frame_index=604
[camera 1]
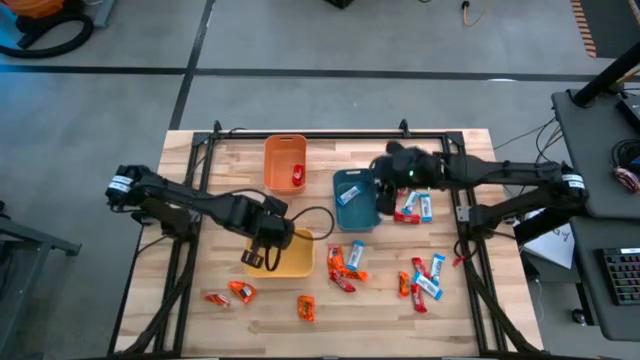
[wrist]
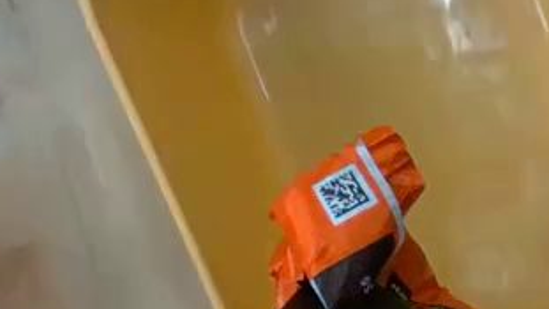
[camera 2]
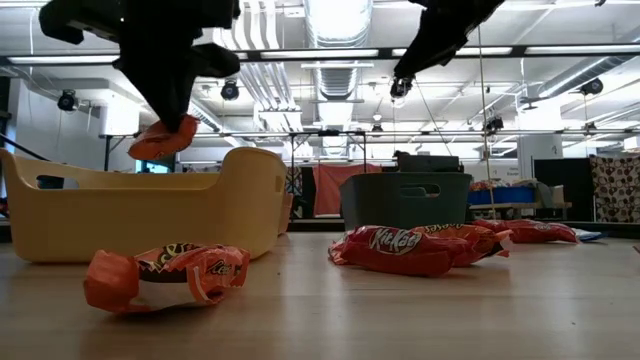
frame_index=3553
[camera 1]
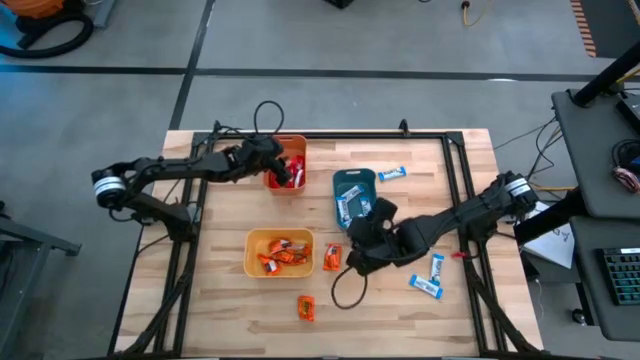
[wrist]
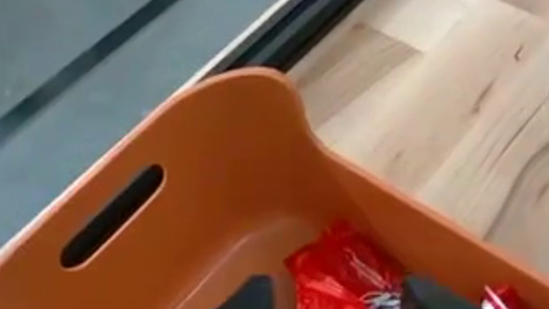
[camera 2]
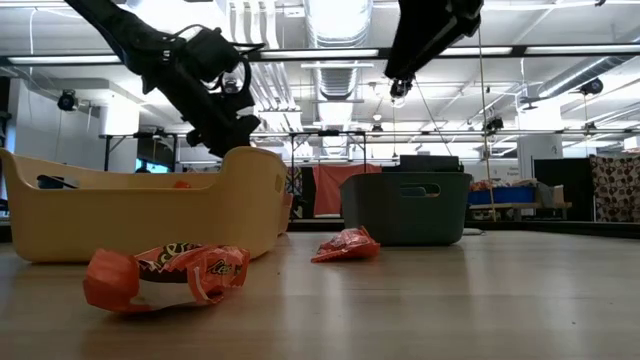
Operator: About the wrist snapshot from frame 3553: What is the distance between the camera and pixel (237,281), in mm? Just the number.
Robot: 234
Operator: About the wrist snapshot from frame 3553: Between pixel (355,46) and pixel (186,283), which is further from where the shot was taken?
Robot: pixel (355,46)
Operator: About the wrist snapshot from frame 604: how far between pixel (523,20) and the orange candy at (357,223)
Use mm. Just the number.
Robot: 144
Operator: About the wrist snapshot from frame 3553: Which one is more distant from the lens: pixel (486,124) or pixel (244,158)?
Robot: pixel (486,124)
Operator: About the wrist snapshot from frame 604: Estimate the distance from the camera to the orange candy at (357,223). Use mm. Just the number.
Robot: 90
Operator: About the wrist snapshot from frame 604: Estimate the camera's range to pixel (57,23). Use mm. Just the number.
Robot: 238
